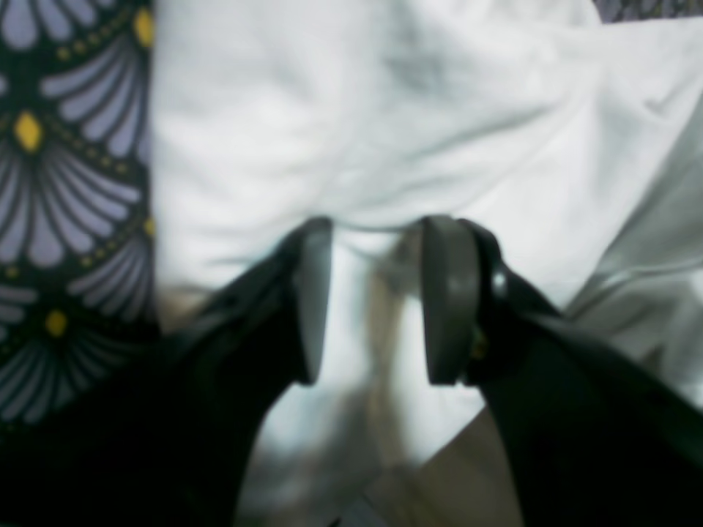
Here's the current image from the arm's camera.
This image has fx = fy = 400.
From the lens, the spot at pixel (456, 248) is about 8.7 cm away.
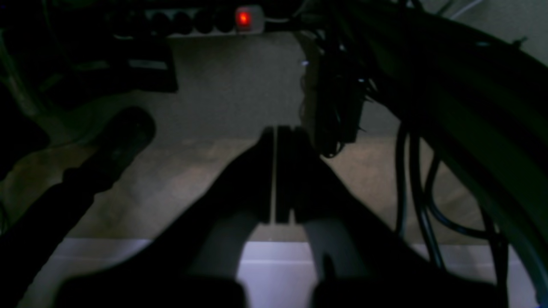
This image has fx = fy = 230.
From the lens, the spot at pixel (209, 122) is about 63.5 cm away.
